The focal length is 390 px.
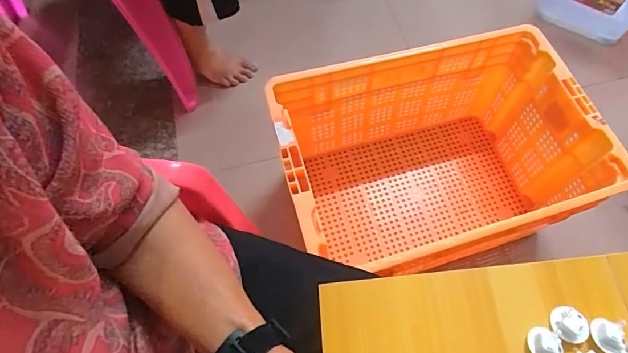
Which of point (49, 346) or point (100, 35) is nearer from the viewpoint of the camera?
point (49, 346)

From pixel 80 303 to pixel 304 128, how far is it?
65.7 centimetres

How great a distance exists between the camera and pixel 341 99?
837mm

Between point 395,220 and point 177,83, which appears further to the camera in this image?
point 177,83

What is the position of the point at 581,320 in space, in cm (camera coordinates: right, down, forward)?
(24.9, 13.4, 33.8)

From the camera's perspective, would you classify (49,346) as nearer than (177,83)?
Yes

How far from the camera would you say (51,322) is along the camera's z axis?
27.9cm

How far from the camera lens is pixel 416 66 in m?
0.791

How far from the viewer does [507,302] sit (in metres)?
0.346

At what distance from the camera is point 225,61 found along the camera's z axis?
1.125 m

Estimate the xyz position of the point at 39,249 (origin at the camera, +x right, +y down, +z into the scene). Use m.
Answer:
(-0.155, 0.041, 0.247)

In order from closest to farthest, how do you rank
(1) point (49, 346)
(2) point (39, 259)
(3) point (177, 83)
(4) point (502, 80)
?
(2) point (39, 259) → (1) point (49, 346) → (4) point (502, 80) → (3) point (177, 83)

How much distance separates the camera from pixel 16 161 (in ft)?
0.697

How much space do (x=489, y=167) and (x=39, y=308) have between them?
949 mm

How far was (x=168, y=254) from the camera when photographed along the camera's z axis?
34.7 cm

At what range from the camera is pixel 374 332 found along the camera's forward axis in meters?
0.355

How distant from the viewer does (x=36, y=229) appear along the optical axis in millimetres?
234

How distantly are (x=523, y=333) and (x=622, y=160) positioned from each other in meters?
0.489

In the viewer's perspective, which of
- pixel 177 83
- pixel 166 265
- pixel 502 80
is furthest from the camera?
pixel 177 83

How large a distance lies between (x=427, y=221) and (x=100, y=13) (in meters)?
1.124

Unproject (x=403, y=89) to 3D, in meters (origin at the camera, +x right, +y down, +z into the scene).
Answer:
(0.207, -0.200, 0.859)

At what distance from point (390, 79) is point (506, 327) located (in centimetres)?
58.8

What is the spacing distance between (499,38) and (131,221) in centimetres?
75.8
